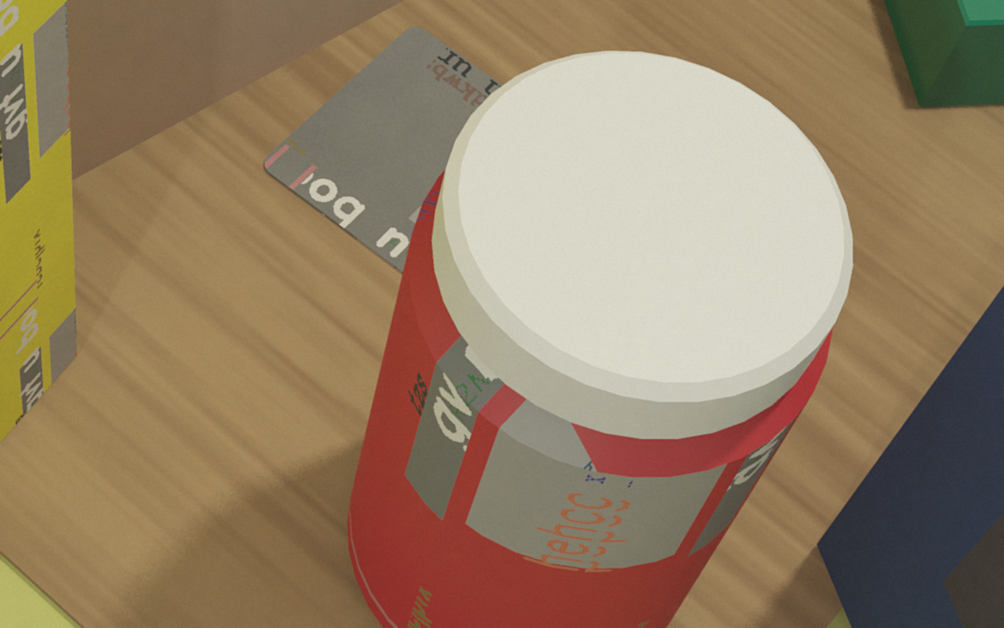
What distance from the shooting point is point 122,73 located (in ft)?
1.29

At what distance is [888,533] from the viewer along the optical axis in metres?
0.37

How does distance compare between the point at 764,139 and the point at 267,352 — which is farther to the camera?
the point at 267,352

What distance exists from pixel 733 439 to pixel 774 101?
7.12 inches

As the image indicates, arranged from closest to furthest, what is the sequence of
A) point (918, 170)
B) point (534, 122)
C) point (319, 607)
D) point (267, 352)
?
point (534, 122)
point (319, 607)
point (267, 352)
point (918, 170)

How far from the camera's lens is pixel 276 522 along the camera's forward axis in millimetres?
380

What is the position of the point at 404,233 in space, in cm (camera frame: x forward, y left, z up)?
(41.8, 2.1, 1.7)

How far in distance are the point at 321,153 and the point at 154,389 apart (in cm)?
6.7

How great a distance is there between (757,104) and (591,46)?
158 mm

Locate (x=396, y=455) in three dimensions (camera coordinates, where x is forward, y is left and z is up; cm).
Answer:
(32.2, 1.7, -2.3)

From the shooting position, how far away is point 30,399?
38.0cm

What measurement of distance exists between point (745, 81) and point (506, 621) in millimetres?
170

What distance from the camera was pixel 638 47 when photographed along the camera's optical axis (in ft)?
1.50

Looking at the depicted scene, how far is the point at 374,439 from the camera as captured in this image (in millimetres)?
336

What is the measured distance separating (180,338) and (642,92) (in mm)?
137

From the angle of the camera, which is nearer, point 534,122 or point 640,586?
point 534,122

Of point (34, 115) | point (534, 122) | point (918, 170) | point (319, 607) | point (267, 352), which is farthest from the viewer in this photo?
point (918, 170)

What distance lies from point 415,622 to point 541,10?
0.541 feet

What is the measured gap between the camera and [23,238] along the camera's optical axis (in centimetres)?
33.4

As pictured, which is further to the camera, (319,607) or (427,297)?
(319,607)

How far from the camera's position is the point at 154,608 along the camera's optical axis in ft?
1.20

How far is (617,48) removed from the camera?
0.46 metres

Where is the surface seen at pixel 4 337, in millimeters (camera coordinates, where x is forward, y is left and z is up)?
(351, 88, -4)
